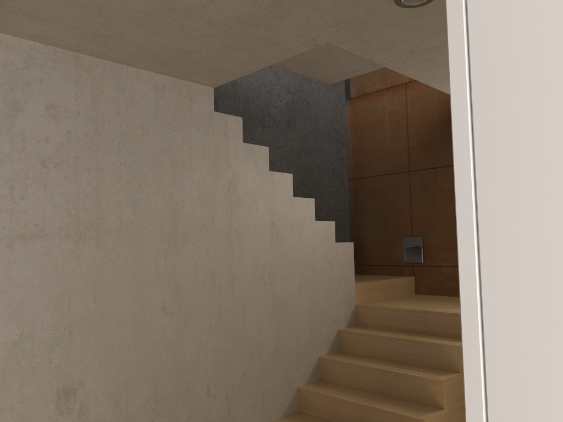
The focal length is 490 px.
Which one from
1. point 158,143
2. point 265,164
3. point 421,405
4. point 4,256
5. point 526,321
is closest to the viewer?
point 526,321

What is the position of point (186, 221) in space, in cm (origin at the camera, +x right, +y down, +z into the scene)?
(-60, 6, 308)

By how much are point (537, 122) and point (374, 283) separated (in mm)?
4144

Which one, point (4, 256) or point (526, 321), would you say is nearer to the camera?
point (526, 321)

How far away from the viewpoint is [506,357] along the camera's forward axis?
0.45 meters

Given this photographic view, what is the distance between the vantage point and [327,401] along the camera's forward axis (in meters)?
3.46

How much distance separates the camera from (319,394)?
11.5 feet

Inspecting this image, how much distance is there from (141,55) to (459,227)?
2.58m

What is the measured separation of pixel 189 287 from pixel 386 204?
2.80 m

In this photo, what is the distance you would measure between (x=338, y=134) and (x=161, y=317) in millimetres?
3319

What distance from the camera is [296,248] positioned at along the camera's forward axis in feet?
12.3

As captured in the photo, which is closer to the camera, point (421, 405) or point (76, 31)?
point (76, 31)

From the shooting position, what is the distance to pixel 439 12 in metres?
2.28

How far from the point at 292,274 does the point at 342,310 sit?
68 centimetres

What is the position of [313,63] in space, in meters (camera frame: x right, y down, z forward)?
(0.24, -1.12, 3.70)

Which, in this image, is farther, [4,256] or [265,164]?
[265,164]

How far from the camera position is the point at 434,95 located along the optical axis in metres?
4.87

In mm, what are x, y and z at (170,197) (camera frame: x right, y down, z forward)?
(-685, -83, 3002)

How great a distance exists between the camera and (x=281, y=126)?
16.0ft

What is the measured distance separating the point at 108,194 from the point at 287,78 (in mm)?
2798

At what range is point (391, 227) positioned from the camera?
16.9 ft

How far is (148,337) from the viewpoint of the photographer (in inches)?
112

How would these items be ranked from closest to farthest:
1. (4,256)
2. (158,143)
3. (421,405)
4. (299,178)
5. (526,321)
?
(526,321) → (4,256) → (158,143) → (421,405) → (299,178)
